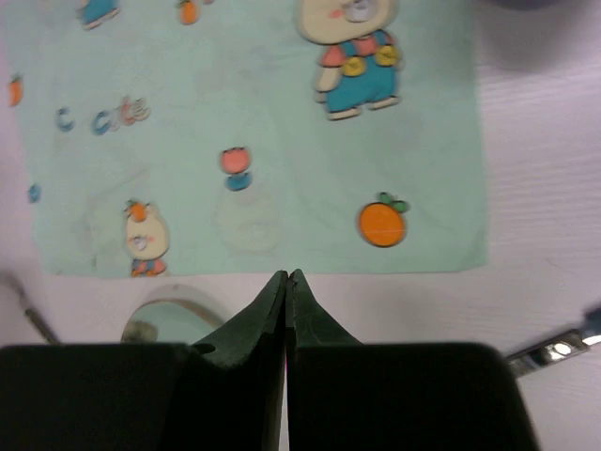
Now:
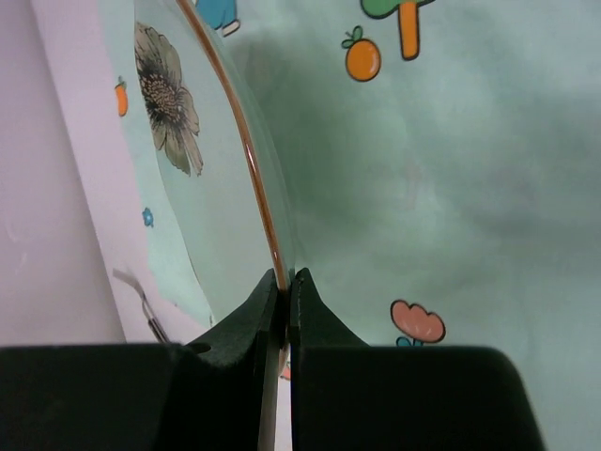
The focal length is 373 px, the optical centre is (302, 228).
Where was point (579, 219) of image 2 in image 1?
[288, 59]
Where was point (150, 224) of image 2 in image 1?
[36, 199]
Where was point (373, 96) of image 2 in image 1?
[197, 30]
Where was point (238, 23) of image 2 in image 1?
[118, 8]
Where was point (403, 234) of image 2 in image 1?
[221, 104]
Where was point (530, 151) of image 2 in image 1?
[266, 35]
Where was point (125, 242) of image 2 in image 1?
[4, 237]
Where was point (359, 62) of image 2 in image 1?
[189, 14]
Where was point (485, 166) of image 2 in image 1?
[251, 49]
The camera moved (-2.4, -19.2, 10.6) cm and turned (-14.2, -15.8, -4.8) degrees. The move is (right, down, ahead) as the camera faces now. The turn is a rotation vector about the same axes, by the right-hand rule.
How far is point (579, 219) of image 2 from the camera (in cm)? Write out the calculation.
Match in image 1: (288, 59)
Lens distortion: small
With the camera's turn undone = (288, 59) rotated by (14.2, 15.8, 4.8) degrees = (422, -75)
Shift in y = -75 - 219 = -294 px
Pixels from centre = -75 - 228 = -303 px
Depth = (focal length * move down - pixels from centre * move ahead) / shift = (373 * (-19.2) - (-303) * 10.6) / (-294) = (-7161.6 - (-3211.8)) / (-294) = -3949.8 / (-294) = 13.4 cm
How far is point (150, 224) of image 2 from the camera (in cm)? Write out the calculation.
Match in image 1: (36, 199)
Lens distortion: small
With the camera's turn undone = (36, 199) rotated by (14.2, 15.8, 4.8) degrees = (166, 96)
Shift in y = 96 - 224 = -128 px
Pixels from centre = 96 - 228 = -132 px
Depth = (focal length * move down - pixels from centre * move ahead) / shift = (373 * (-19.2) - (-132) * 10.6) / (-128) = (-7161.6 - (-1399.2)) / (-128) = -5762.4 / (-128) = 45.0 cm
